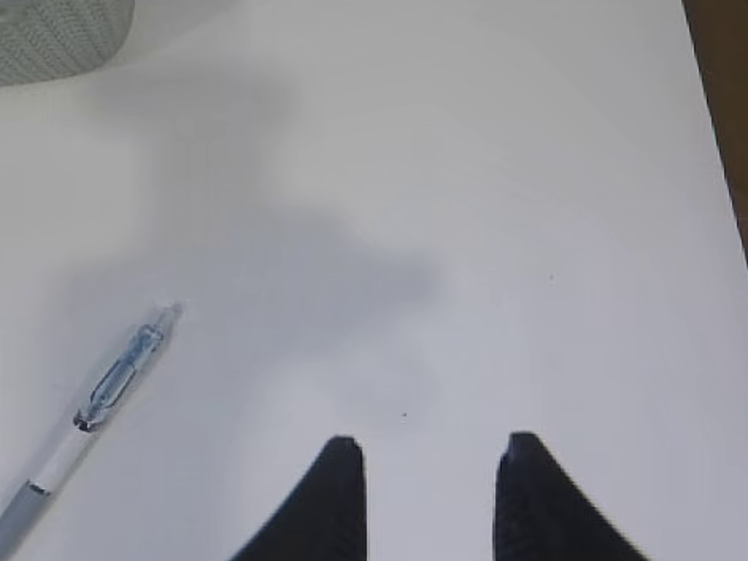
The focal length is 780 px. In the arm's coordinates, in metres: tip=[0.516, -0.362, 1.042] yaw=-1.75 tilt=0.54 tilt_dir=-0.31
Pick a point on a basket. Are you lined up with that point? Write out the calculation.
Basket: at (19, 24)
Spot straight below the gripper: (377, 406)
Gap right in the picture ≈ -0.147 m
Gap up in the picture ≈ 0.160 m
Picture right, in the arm's axes = (cos(yaw), sin(yaw)) = (cos(-1.75), sin(-1.75)) = (-0.178, -0.984)
Picture up, in the arm's axes = (-sin(yaw), cos(yaw)) = (0.984, -0.178)
Move = gap right * picture right + gap up * picture up = -0.147 * (-0.178, -0.984) + 0.160 * (0.984, -0.178) = (0.184, 0.116) m
Target = tip + move = (0.516, -0.362) + (0.184, 0.116) = (0.700, -0.246) m
Length of the move = sqrt(0.184^2 + 0.116^2) = 0.218 m
Lined up (within 0.02 m)? 0.218 >= 0.02, so no
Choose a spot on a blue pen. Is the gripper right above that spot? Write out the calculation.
Blue pen: at (75, 437)
Spot straight below the gripper: (377, 406)
Gap right in the picture ≈ -0.134 m
Gap up in the picture ≈ -0.010 m
Picture right, in the arm's axes = (cos(yaw), sin(yaw)) = (cos(-1.75), sin(-1.75)) = (-0.178, -0.984)
Picture up, in the arm's axes = (-sin(yaw), cos(yaw)) = (0.984, -0.178)
Move = gap right * picture right + gap up * picture up = -0.134 * (-0.178, -0.984) + (-0.010) * (0.984, -0.178) = (0.014, 0.134) m
Target = tip + move = (0.516, -0.362) + (0.014, 0.134) = (0.530, -0.228) m
Length of the move = sqrt(0.014^2 + 0.134^2) = 0.135 m
Lined up (within 0.02 m)? 0.135 >= 0.02, so no
